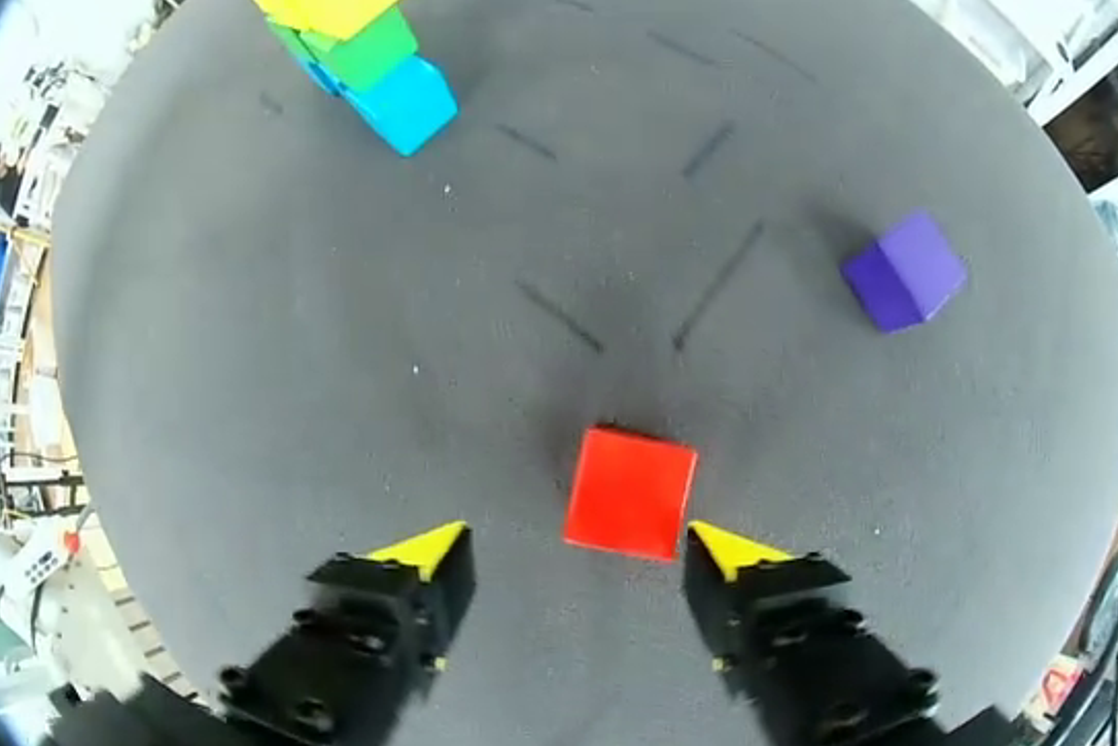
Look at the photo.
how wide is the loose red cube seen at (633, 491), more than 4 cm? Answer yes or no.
no
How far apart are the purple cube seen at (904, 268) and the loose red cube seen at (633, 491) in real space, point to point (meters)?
0.11 m
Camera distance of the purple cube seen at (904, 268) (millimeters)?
107 mm
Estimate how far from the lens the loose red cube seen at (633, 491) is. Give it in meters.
0.10 m
